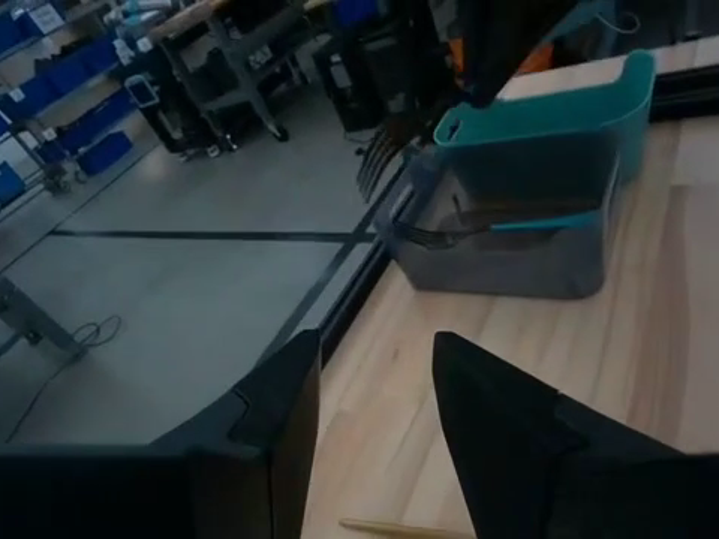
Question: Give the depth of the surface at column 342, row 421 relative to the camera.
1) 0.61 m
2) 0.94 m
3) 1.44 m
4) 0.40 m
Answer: 4)

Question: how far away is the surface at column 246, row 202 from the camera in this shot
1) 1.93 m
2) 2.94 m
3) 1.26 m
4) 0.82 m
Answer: 2)

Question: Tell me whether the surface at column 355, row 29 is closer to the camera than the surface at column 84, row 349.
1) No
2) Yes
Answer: 1)

